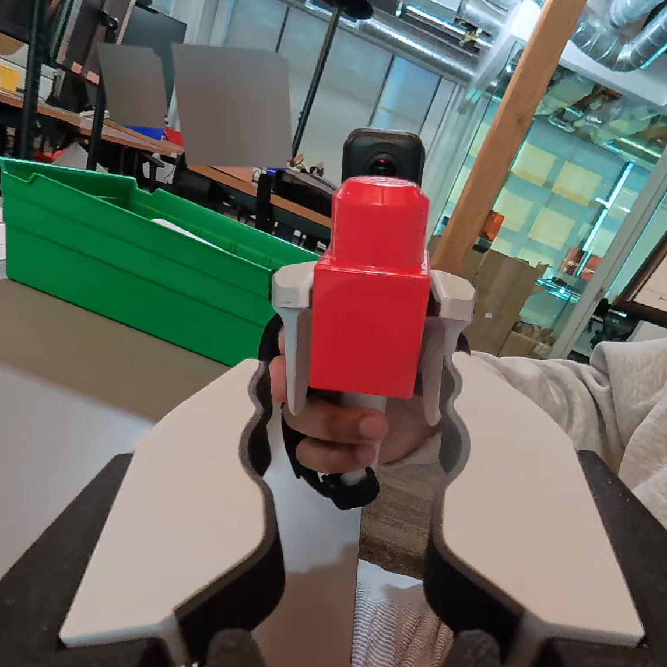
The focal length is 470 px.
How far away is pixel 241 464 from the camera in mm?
87

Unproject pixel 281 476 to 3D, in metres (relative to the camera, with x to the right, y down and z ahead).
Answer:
(-0.035, 0.100, 0.311)

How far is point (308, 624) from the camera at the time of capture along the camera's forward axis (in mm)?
205

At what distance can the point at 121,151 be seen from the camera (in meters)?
3.79

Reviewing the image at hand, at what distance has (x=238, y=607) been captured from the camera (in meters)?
0.07

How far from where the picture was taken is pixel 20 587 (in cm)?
6.5

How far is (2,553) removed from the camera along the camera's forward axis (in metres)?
0.19

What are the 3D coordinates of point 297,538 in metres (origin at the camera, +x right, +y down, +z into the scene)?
(-0.020, 0.120, 0.259)

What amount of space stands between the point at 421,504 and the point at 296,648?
8.92 inches

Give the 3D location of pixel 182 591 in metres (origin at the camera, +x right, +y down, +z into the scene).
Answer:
(-0.021, 0.037, 0.063)

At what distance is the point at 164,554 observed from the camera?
0.07m

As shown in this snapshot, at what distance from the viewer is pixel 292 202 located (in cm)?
180.6

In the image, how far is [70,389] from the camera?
324mm
